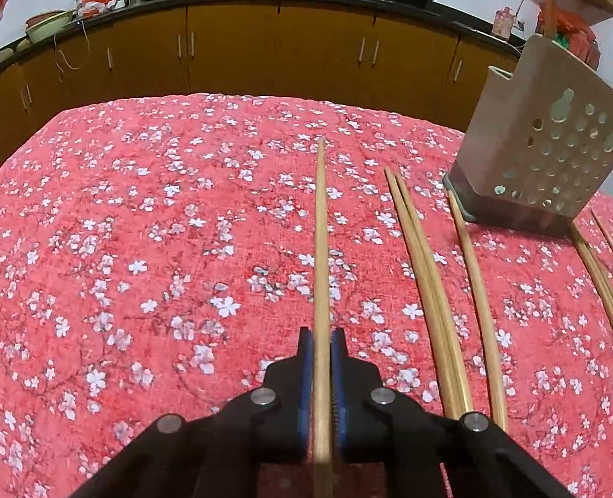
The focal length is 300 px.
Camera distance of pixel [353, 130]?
27 cm
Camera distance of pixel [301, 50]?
105 cm
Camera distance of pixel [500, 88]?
14 cm
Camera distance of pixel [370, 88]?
117 cm
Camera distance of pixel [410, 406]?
7 cm
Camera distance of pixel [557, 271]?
18 cm
